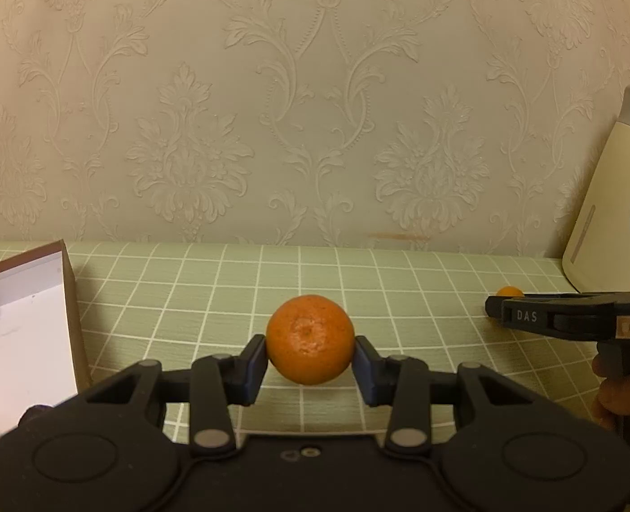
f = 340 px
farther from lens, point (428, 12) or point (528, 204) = point (528, 204)
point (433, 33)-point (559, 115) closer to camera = point (433, 33)
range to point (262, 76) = 0.281m
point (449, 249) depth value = 0.393m
